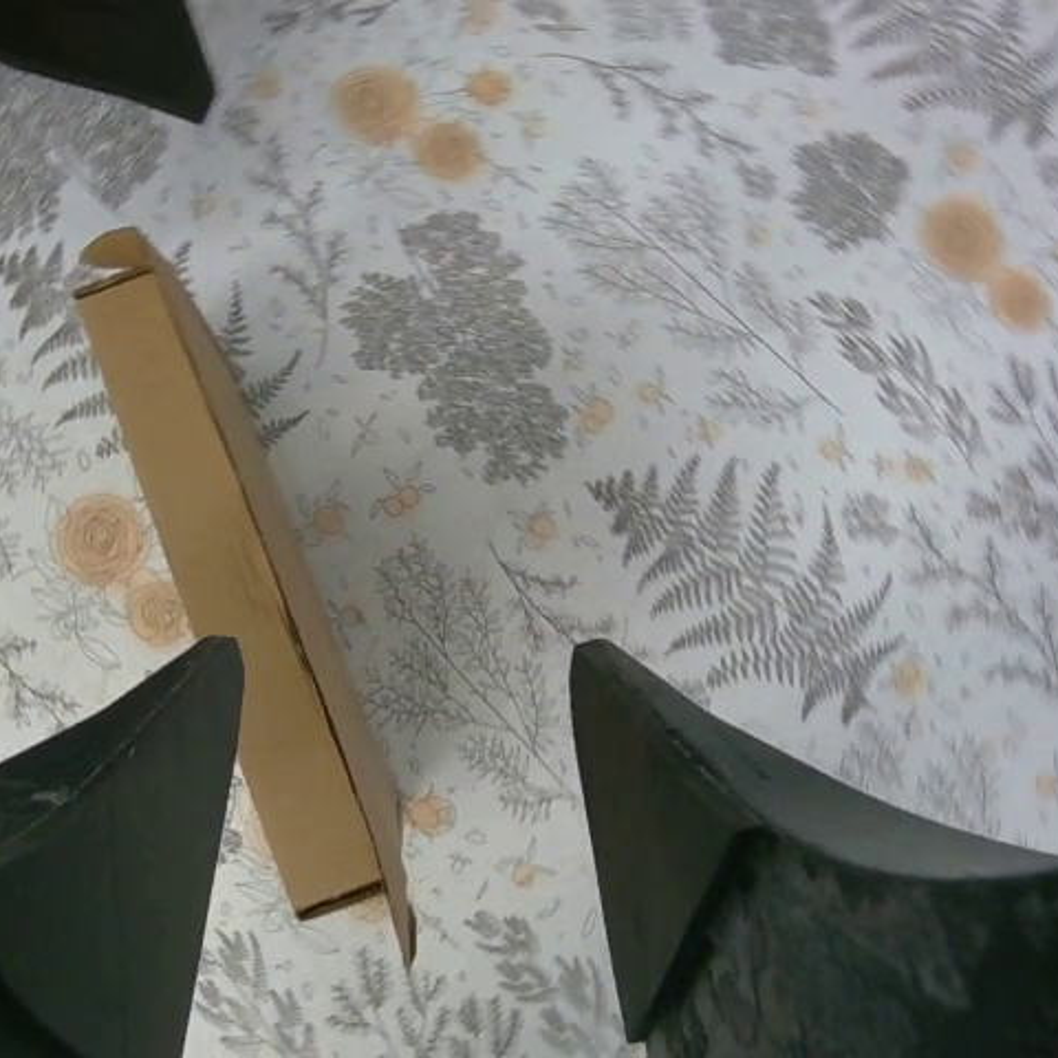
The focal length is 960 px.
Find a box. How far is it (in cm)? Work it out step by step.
Pixel: (320, 781)
Edges: (122, 230), (362, 898)
Size in the image = √((362 - 122)² + (898 - 230)²) = 710 px
Actual size ≈ 21.1 cm
Distance = focal length × actual size / size in the image = 960 × 21.1 / 710 = 28.5 cm
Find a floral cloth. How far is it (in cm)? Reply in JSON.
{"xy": [768, 318], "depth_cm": 44.5}
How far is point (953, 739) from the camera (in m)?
0.42
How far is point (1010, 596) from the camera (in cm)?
43.5
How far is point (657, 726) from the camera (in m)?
0.10
